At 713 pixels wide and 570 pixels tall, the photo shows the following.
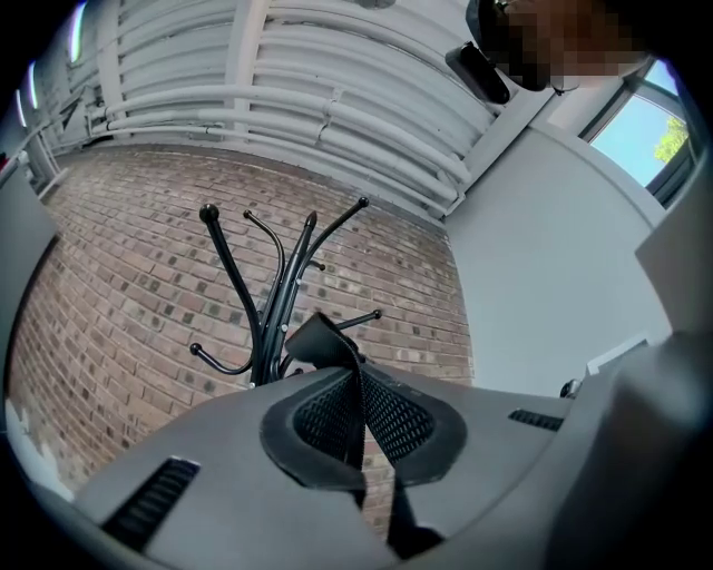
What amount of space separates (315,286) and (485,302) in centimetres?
95.1

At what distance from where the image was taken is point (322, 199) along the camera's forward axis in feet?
2.997

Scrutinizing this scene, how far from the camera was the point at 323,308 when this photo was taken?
24.43 inches

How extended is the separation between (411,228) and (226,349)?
120.8 cm

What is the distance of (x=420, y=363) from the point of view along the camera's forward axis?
2.176 feet

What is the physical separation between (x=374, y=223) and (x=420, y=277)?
1.394 ft

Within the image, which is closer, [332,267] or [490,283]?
[332,267]

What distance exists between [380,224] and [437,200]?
544 mm

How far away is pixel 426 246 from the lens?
1.089 metres

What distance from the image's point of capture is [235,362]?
426 millimetres

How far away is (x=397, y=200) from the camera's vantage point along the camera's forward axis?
1241 mm

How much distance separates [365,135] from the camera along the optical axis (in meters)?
1.049

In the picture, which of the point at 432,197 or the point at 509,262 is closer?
the point at 509,262

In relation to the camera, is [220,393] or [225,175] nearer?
[220,393]

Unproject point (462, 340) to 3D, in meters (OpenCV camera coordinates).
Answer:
(0.595, 0.319, 0.823)

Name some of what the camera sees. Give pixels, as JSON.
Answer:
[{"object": "black bag strap", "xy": [324, 336]}]

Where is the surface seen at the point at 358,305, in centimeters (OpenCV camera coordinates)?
(0.8, 9.2, 68.2)

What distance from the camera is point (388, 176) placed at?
1019mm
